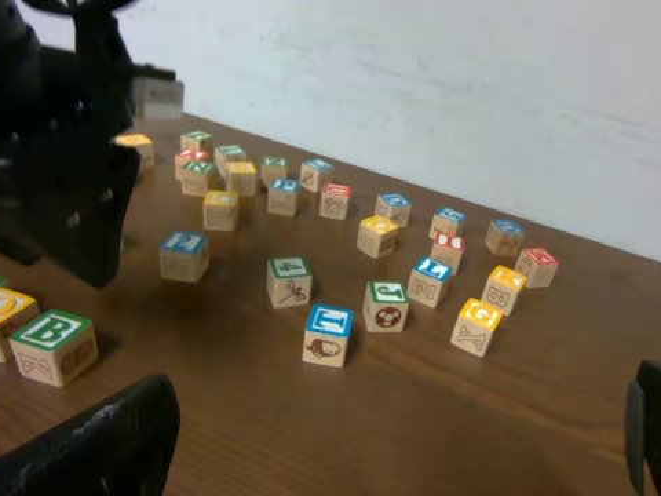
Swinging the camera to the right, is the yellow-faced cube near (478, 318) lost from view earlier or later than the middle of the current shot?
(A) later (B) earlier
A
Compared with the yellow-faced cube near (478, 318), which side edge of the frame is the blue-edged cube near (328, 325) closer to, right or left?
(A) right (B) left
B
